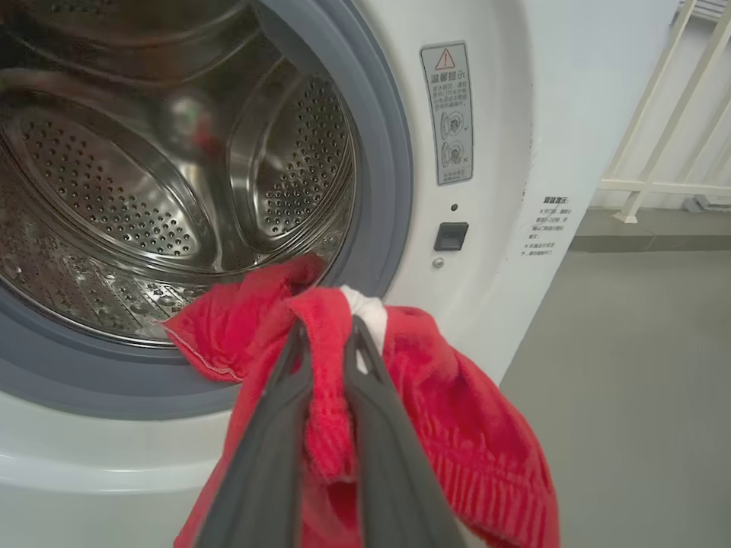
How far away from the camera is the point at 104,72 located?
392mm

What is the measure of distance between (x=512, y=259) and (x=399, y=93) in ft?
0.47

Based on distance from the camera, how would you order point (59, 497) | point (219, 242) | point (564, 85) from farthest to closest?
point (219, 242) > point (59, 497) > point (564, 85)

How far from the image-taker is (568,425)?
0.71 m

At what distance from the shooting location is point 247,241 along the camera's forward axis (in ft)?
1.84

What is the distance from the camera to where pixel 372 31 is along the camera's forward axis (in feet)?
0.58

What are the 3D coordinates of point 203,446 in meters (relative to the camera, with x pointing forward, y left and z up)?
(0.316, 0.143, -0.154)

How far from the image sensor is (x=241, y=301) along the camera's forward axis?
12.83 inches

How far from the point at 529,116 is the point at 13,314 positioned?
377 mm

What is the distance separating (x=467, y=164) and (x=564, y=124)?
2.22 inches

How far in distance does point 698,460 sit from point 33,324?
3.203 ft

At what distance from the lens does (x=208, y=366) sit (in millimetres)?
293

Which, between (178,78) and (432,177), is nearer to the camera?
(432,177)

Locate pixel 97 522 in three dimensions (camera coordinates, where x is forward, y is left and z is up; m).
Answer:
(0.308, 0.242, -0.228)

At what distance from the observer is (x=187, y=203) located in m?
0.52

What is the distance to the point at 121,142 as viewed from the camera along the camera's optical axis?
0.45 metres

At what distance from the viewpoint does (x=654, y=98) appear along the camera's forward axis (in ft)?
3.71

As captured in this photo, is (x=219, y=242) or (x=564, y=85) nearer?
(x=564, y=85)

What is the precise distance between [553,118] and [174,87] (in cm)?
42.5

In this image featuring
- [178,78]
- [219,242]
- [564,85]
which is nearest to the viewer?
[564,85]

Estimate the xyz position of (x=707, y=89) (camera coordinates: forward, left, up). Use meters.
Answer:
(1.133, -1.023, 0.554)

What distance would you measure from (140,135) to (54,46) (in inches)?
5.09

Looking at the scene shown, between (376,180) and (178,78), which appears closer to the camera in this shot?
(376,180)
